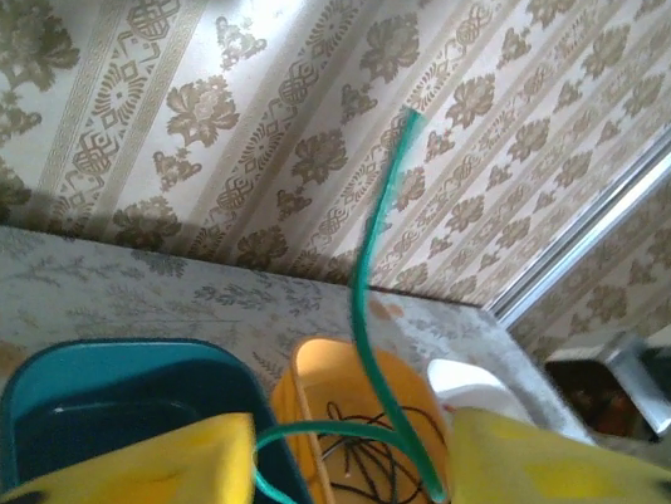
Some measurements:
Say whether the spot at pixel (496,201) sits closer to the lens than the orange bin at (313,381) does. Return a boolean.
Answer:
False
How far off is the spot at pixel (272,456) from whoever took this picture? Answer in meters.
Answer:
Roughly 0.336 m
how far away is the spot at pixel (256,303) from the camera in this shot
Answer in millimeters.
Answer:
Roughly 546 mm
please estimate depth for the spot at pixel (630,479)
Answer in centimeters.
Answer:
Roughly 6.3 cm
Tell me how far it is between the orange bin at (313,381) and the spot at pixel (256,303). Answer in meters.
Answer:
Roughly 0.119 m
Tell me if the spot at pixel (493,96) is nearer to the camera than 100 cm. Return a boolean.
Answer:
True
